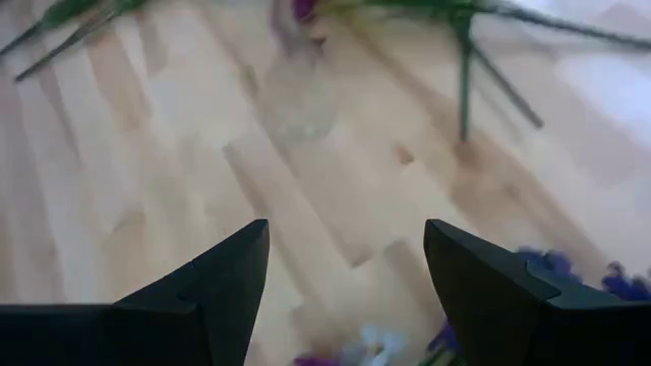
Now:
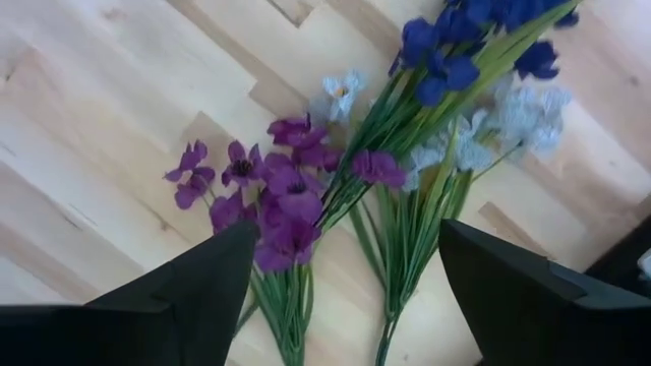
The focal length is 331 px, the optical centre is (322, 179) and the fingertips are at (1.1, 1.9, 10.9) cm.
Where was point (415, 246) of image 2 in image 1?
out of view
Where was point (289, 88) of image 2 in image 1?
[327, 319]
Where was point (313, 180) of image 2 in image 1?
out of view
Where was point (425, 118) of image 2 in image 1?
out of view
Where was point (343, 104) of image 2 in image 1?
[374, 363]
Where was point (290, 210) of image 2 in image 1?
out of view
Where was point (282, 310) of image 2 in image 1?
out of view
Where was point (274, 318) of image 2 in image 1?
out of view
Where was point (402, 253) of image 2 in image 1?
out of view
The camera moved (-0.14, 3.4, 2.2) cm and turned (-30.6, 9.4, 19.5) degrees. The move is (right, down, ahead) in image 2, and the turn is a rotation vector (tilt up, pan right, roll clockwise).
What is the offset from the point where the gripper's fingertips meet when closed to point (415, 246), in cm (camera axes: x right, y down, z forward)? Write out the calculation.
Match in image 1: out of view, so can't triangulate
Depth ≈ 23.4 cm
Right of the camera = (x - centre x) · depth / focal length = (415 - 322) · 23.4 / 331 = 6.6 cm
Down from the camera = (y - centre y) · depth / focal length = (246 - 179) · 23.4 / 331 = 4.7 cm
Offset = (right, down, depth) - fingertips = (6.6, 4.7, 23.4) - (1.1, 1.9, 10.9) = (5.5, 2.8, 12.5) cm
Between the fingers? no
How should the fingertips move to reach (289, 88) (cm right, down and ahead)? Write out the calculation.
Match in image 1: (327, 319)
Lens distortion: small
With the camera's turn undone = (327, 319) rotated by (30.6, -9.4, -19.5) degrees = (288, 138)
Parallax in y = 138 - 88 = 50 px
Pixels from centre = 138 - 179 = -41 px
Depth = (focal length · move down - pixels from centre · move ahead) / parallax = (331 · 3.4 - (-41) · 2.2) / 50 = (1125.4 - (-90.2)) / 50 = 1215.6 / 50 = 24.3 cm
Right of the camera = (x - centre x) · depth / focal length = (289 - 322) · 24.3 / 331 = -2.4 cm
Down from the camera = (y - centre y) · depth / focal length = (88 - 179) · 24.3 / 331 = -6.7 cm
Offset = (right, down, depth) - fingertips = (-2.4, -6.7, 24.3) - (1.1, 1.9, 10.9) = (-3.5, -8.6, 13.4) cm
Between the fingers? no
